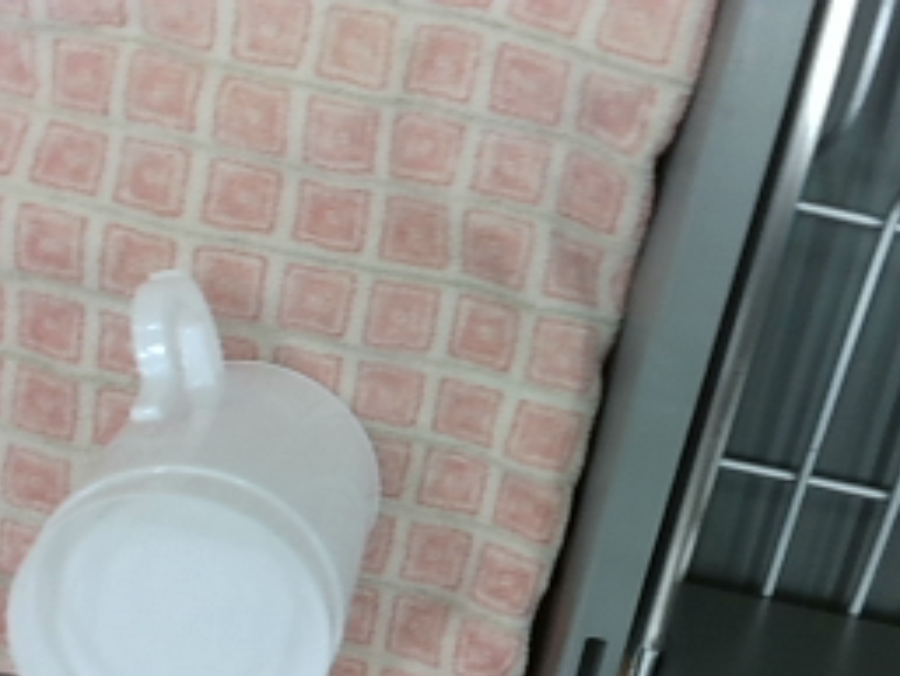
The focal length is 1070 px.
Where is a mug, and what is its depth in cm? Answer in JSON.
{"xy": [180, 597], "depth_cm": 22.0}
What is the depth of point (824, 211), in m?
0.327
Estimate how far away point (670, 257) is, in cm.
25.4
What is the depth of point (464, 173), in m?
0.269
